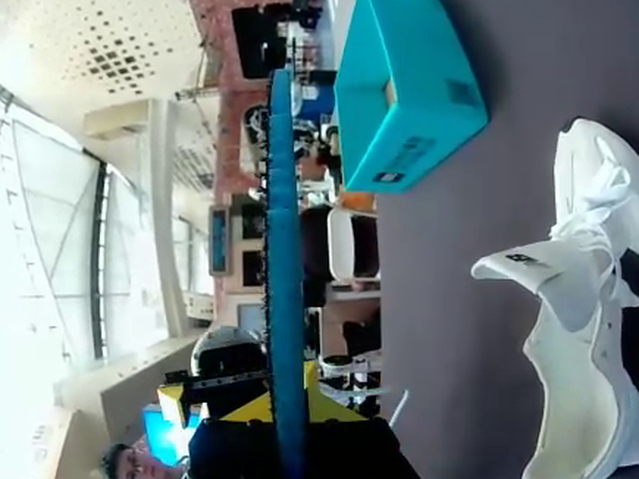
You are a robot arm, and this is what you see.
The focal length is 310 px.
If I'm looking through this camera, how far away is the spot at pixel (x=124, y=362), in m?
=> 6.246
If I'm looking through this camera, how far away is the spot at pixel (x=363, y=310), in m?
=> 2.449
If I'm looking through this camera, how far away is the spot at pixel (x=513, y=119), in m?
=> 0.310
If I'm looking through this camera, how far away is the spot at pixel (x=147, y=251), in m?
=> 6.965
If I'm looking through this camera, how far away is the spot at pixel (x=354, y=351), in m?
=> 2.270
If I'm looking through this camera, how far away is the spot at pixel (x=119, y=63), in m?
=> 5.468
